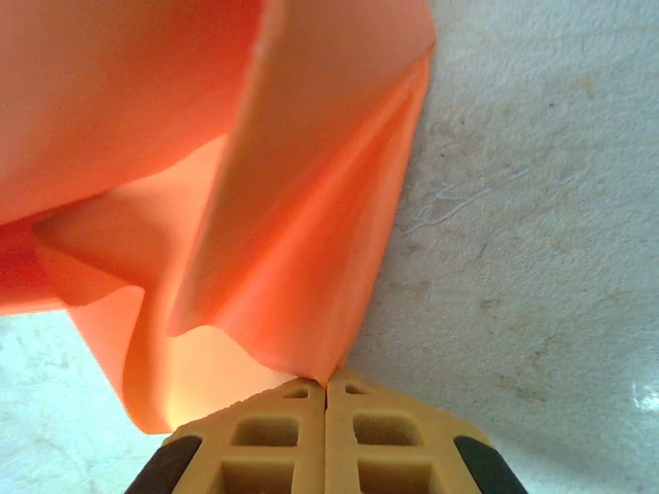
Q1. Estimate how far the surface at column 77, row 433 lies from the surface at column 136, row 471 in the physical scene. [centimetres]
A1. It's about 3.1 centimetres.

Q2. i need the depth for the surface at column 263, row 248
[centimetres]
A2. 9.3 centimetres or so.

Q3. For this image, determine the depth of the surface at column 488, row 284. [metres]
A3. It's roughly 0.085 metres from the lens.

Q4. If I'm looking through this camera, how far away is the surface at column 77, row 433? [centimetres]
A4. 15.8 centimetres, roughly.

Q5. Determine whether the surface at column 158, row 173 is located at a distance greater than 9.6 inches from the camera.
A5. no

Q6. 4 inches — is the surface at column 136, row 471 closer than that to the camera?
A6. no

